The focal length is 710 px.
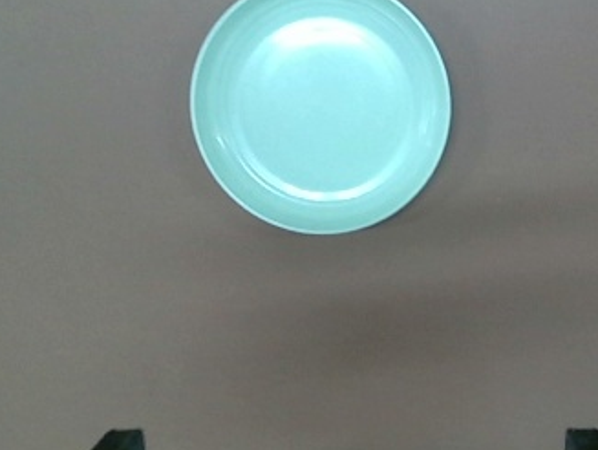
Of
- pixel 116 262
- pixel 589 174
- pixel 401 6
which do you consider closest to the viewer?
pixel 401 6

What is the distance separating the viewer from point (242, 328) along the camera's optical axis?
61.5 cm

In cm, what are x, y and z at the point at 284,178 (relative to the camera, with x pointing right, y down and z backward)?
(-1.0, -3.8, -57.3)

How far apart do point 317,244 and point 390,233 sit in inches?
2.39

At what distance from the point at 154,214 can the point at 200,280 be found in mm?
66

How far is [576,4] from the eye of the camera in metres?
0.511

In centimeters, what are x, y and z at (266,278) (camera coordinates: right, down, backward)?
(-2.5, 4.4, -60.2)

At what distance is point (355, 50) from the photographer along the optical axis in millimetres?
542

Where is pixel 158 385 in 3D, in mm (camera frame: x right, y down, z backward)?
(-118, 135, -639)

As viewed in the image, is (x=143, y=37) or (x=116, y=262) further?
(x=116, y=262)

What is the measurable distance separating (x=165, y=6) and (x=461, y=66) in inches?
9.28

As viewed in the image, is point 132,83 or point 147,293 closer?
point 132,83

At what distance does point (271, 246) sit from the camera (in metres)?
0.594

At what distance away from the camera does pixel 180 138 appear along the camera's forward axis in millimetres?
585

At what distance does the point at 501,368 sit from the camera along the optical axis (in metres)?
0.589

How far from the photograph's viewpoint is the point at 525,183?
1.803 ft

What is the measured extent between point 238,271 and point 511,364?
0.791 feet

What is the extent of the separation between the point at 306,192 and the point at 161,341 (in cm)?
18.1

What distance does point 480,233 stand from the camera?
56.5cm

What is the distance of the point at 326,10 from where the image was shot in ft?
1.760

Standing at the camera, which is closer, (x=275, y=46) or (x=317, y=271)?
(x=275, y=46)

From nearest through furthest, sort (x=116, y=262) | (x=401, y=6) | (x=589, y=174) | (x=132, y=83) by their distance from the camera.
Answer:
(x=401, y=6)
(x=589, y=174)
(x=132, y=83)
(x=116, y=262)

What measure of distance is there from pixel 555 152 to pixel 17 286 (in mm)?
459
